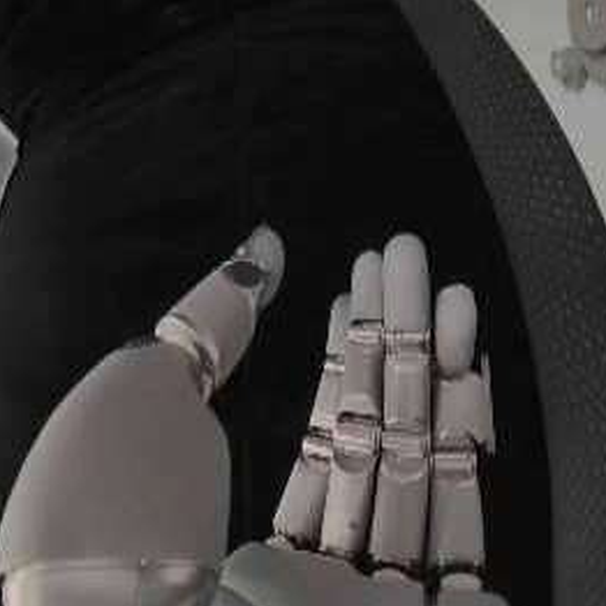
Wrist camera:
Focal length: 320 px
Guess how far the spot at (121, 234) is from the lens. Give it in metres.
Approximately 0.704 metres.

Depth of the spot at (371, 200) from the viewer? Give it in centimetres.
It's 59.1 centimetres away.

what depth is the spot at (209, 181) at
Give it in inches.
It's about 27.1 inches away.

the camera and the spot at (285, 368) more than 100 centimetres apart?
Nope

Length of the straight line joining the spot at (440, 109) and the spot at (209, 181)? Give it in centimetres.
Around 53.0 centimetres, point to point.

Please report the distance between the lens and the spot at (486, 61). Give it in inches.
Maybe 9.4 inches.

